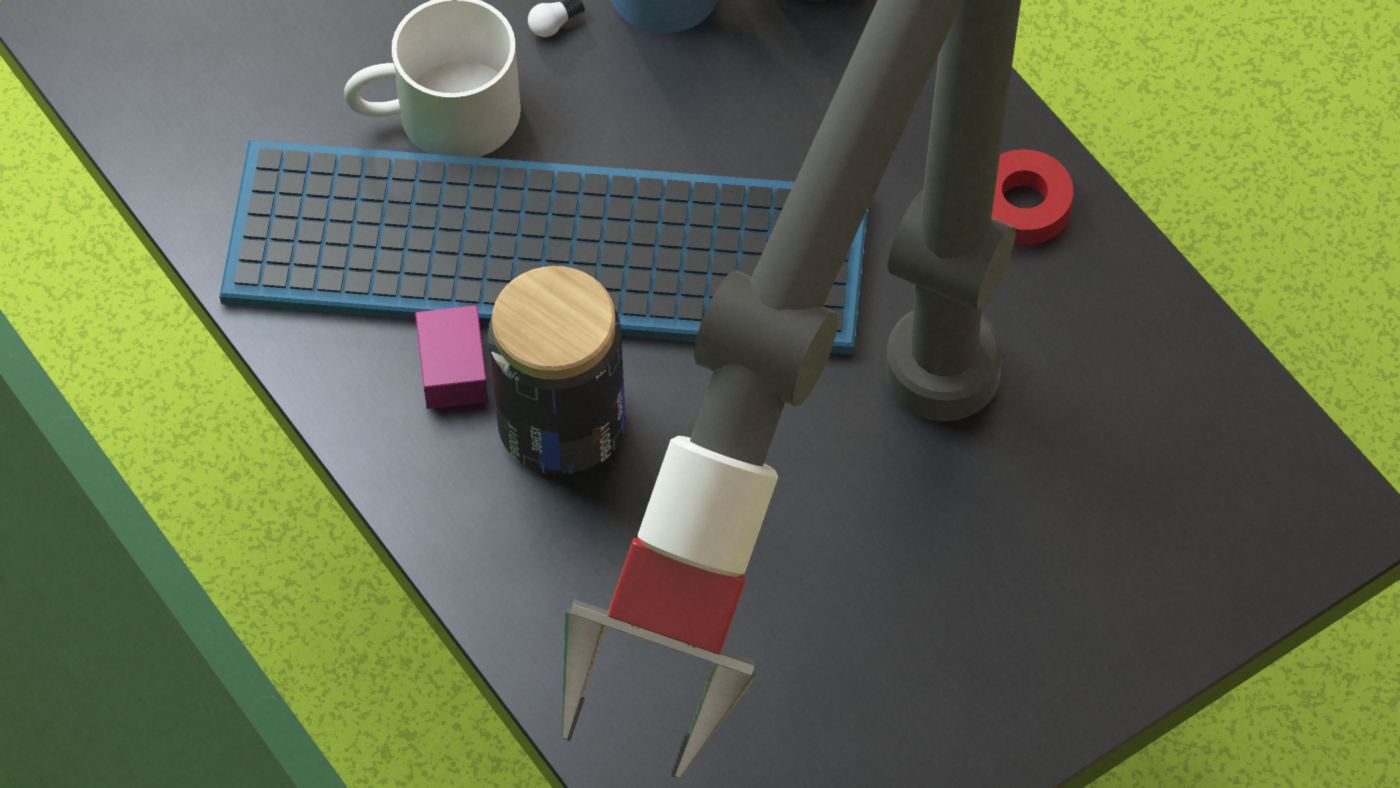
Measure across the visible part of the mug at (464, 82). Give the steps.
True size: about 10.1 cm
Opposite edges: (393, 41), (519, 114)
Size in the image = sqrt((519 - 393)^2 + (114 - 41)^2) = 146 px
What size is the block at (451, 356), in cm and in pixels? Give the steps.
True size: about 6.6 cm
Opposite edges: (446, 309), (457, 405)
Size in the image = sqrt((457 - 446)^2 + (405 - 309)^2) = 97 px
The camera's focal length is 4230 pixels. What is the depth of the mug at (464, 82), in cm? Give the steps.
Depth = focal length * true size / size in the image = 4230 * 10.1 / 146 = 292.6 cm
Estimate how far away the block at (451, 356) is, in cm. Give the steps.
Depth = focal length * true size / size in the image = 4230 * 6.6 / 97 = 287.8 cm
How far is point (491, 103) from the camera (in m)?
2.907
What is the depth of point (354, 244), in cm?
289.6
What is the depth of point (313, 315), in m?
2.887
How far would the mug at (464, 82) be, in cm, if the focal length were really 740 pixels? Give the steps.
Depth = focal length * true size / size in the image = 740 * 10.1 / 146 = 51.2 cm
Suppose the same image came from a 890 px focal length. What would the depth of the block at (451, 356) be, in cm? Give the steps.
Depth = focal length * true size / size in the image = 890 * 6.6 / 97 = 60.6 cm
